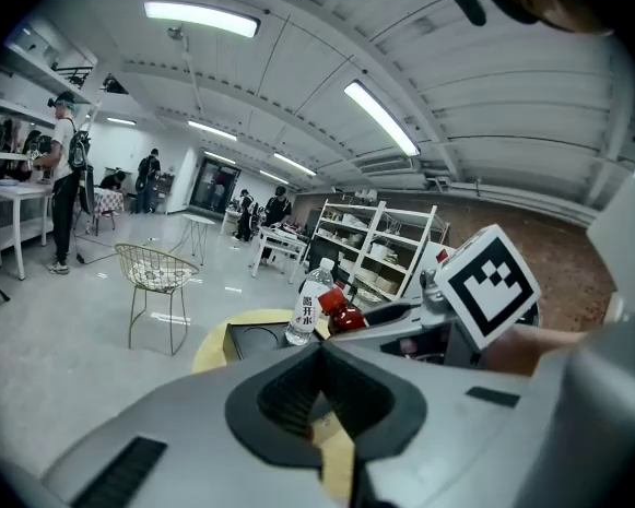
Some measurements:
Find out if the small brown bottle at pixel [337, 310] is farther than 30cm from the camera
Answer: no
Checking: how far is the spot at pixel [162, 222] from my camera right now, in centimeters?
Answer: 329.9cm
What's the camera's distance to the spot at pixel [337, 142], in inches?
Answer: 120.0in
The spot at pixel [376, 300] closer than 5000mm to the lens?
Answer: yes
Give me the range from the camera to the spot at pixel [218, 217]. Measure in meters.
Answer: 5.183m
